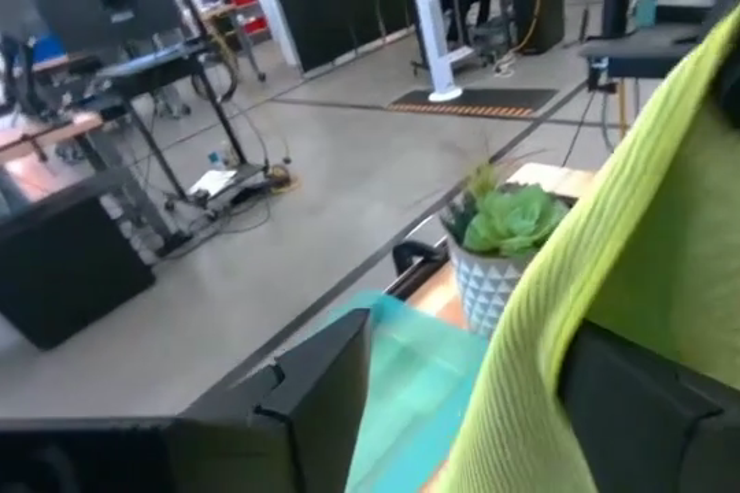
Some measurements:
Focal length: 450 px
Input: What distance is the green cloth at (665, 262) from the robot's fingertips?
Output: 4.7 centimetres
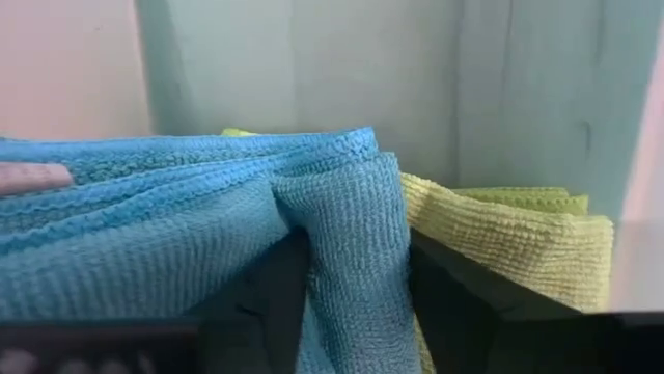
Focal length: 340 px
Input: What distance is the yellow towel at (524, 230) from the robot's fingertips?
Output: 4.7 centimetres
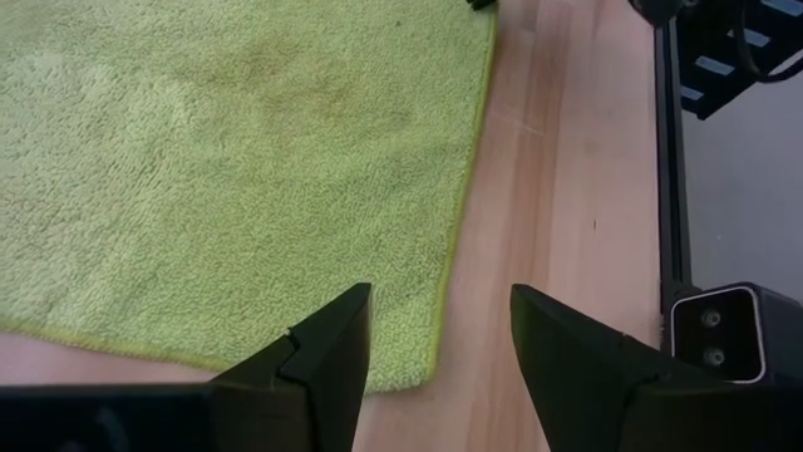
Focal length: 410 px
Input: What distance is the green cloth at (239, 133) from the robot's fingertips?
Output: 15.9 centimetres
